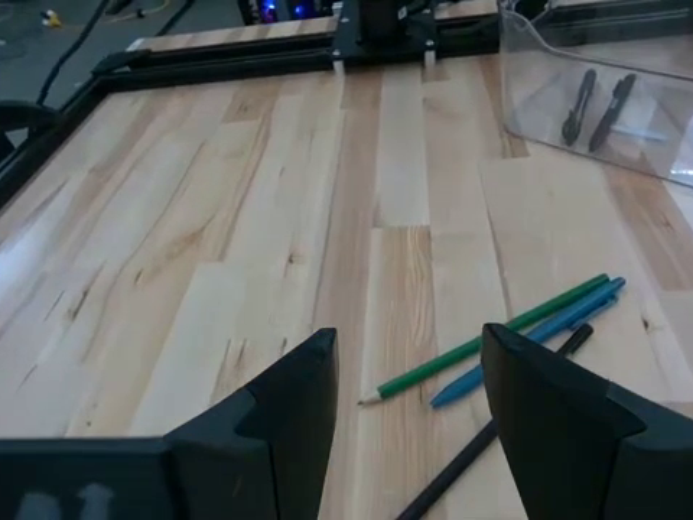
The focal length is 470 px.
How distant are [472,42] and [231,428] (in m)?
0.58

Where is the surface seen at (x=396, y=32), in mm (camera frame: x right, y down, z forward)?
(59, -268, 551)

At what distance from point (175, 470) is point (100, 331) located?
13.03 inches

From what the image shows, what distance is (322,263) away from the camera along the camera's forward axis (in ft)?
1.12

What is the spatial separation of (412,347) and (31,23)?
5.06 metres

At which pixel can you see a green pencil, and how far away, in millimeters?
(547, 308), 280 millimeters

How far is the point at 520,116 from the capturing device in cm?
40.2

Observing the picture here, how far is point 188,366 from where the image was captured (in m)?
0.29

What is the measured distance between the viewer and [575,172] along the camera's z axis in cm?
37.3

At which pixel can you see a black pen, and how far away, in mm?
(454, 470), 223 mm

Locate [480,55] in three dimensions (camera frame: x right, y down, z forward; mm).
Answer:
(159, -242, 549)

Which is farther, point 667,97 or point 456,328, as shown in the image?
point 667,97

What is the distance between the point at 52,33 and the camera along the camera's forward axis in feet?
12.45

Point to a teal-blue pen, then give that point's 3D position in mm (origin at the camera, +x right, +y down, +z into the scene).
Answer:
(591, 304), at (148, 27, 275)

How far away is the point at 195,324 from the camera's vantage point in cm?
31.8

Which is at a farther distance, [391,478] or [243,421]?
[391,478]

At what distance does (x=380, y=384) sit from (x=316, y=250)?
12.4cm

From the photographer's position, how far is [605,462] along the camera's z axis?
58mm

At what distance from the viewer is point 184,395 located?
281 millimetres

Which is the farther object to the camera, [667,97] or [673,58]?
[673,58]
